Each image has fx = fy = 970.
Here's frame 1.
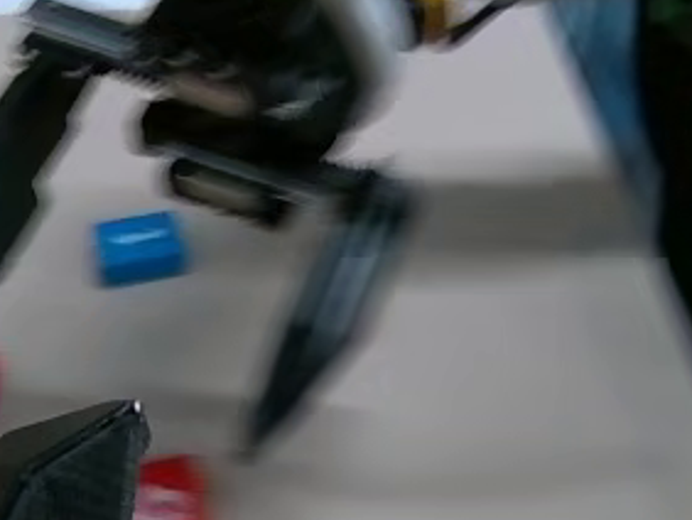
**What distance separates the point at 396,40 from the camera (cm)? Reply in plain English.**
Depth: 26.6cm.

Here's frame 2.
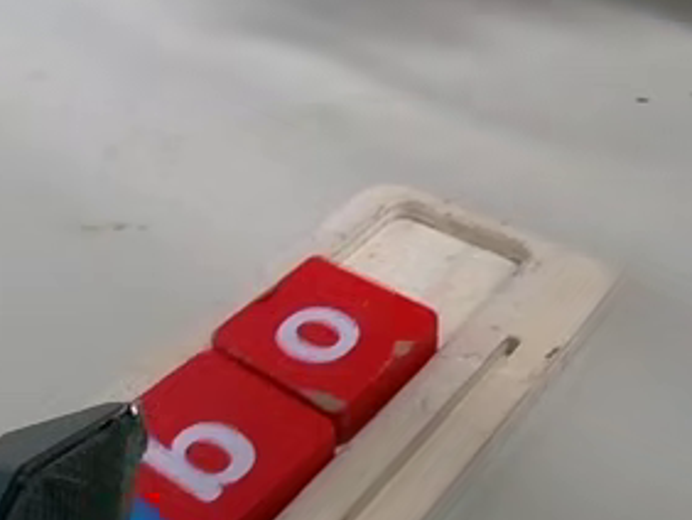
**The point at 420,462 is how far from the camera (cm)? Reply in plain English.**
The depth is 16.4cm.

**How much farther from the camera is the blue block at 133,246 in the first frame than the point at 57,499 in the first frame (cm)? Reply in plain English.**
Around 25.6cm deeper.

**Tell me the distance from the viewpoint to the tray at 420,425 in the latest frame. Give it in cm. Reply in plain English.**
Maybe 17.1cm.

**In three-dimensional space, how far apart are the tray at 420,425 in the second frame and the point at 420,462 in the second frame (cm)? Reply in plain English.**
Looks like 0.9cm.

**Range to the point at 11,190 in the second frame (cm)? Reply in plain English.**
Its depth is about 23.6cm.

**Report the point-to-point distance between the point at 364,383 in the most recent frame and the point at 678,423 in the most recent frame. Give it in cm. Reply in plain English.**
~5.9cm

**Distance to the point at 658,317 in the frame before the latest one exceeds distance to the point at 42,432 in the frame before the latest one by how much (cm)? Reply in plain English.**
22.4cm behind.

